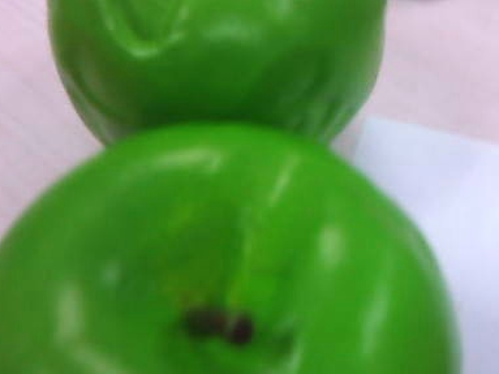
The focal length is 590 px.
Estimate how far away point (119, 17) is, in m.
0.111
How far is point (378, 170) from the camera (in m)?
0.169
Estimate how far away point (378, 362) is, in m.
0.075
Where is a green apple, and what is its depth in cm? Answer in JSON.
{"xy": [201, 5], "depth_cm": 10.8}
